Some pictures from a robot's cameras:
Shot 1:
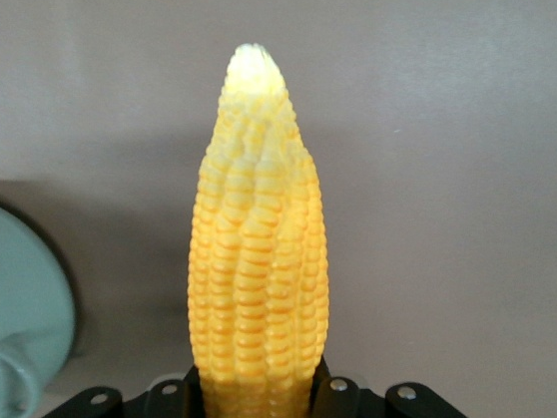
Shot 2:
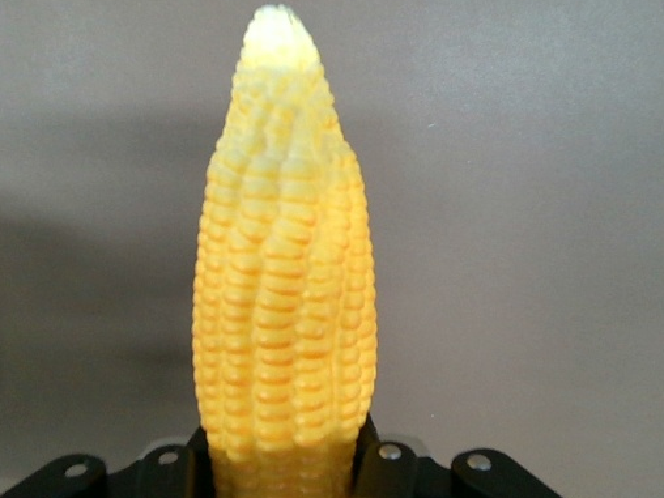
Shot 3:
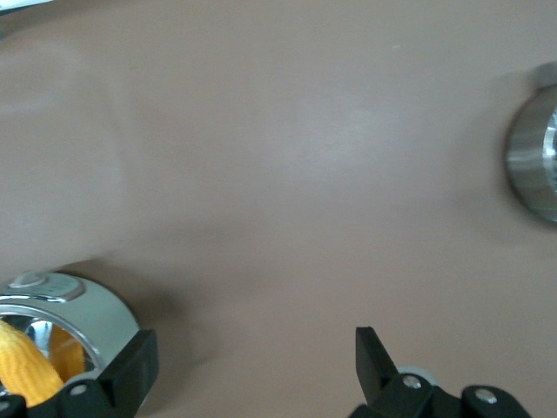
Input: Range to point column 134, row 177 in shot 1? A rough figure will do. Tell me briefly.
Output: 0.39 meters or so.
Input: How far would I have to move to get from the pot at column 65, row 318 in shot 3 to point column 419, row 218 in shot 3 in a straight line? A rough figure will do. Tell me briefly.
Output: Just about 0.52 meters.
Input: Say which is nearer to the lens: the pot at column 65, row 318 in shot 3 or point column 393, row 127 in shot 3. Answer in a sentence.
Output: The pot at column 65, row 318 in shot 3 is closer to the camera.
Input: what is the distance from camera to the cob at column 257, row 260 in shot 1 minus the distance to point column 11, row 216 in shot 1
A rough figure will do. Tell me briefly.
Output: Close to -0.29 meters.
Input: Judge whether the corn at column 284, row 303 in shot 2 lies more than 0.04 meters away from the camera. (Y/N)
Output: Y
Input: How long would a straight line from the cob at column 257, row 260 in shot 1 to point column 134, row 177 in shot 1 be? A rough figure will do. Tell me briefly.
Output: Around 0.32 meters, point to point.
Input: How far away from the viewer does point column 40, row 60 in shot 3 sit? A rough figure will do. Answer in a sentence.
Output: Point column 40, row 60 in shot 3 sits about 0.49 meters away.
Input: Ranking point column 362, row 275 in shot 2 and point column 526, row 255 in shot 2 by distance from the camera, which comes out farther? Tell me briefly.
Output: Farther: point column 526, row 255 in shot 2
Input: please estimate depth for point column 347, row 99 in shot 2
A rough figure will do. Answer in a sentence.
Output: I'd say 0.32 meters.
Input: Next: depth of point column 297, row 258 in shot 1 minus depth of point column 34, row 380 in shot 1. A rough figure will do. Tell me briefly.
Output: Close to -0.22 meters.
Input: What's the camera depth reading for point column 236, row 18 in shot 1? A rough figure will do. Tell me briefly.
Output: 0.33 meters or so.
